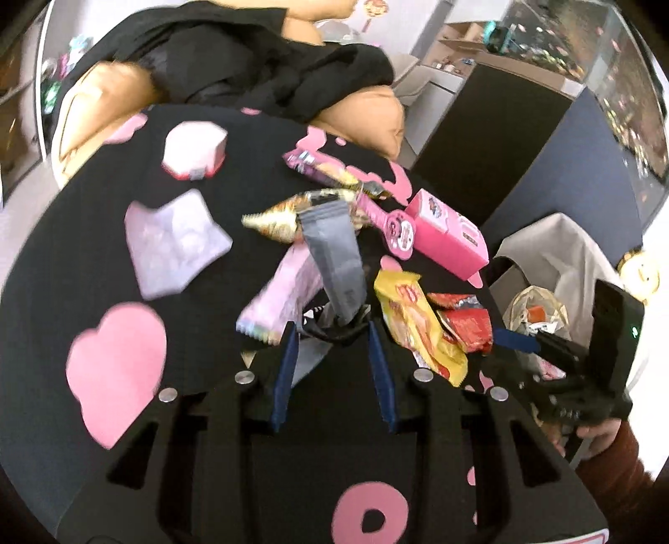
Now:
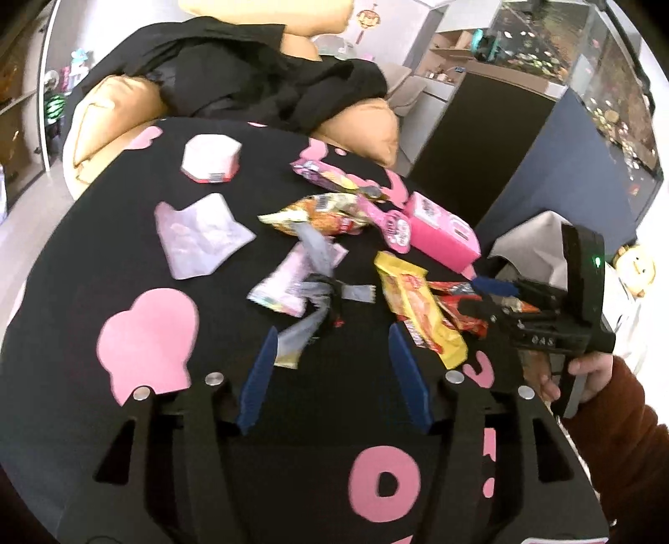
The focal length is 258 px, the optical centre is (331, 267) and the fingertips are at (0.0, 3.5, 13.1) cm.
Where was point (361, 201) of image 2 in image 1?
[361, 199]
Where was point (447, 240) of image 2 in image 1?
[454, 245]
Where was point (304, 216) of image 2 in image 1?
[293, 217]
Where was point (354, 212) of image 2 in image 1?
[352, 212]
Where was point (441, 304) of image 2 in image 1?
[444, 321]
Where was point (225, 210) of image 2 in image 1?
[204, 211]
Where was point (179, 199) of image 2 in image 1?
[155, 198]
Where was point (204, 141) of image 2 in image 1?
[187, 131]
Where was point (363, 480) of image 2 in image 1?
[347, 518]
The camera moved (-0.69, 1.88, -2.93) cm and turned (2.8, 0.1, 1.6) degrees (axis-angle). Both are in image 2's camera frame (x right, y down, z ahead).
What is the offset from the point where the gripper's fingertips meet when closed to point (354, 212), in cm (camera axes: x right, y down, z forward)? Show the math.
In image 1: (352, 212)
Lens distortion: small
Without the rotation = (352, 212) rotated by (-2.8, -0.1, -1.6) degrees = (350, 225)
Disparity in y = 225 − 212 = 13 px
Pixels from centre = 225 − 267 = -42 px
Depth = (focal length × move down − pixels from centre × move ahead) / disparity = (258 × 1.88 − (-42) × (-2.93)) / 13 = (485.04 − 123.06) / 13 = 361.98 / 13 = 27.8 cm
Right of the camera = (x − centre x) × depth / focal length = (354 − 331) × 27.8 / 258 = 2.5 cm
Down from the camera = (y − centre y) × depth / focal length = (212 − 267) × 27.8 / 258 = -5.9 cm
Offset = (right, down, depth) − fingertips = (2.5, -5.9, 27.8) − (0.0, 3.5, 13.1) = (2.5, -9.4, 14.7) cm
Would closing now pinch that exact spot? no
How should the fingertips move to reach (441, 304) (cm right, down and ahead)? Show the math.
In image 1: (444, 321)
Lens distortion: small
Without the rotation = (444, 321) rotated by (-2.8, -0.1, -1.6) degrees = (446, 331)
Disparity in y = 331 − 304 = 27 px
Pixels from centre = 331 − 267 = 64 px
Depth = (focal length × move down − pixels from centre × move ahead) / disparity = (258 × 1.88 − 64 × (-2.93)) / 27 = (485.04 − (-187.52)) / 27 = 672.56 / 27 = 24.9 cm
Right of the camera ≈ 11.4 cm
Down from the camera ≈ 3.8 cm
Offset = (right, down, depth) − fingertips = (11.4, 3.8, 24.9) − (0.0, 3.5, 13.1) = (11.4, 0.3, 11.8) cm
Would closing now pinch that exact spot? no
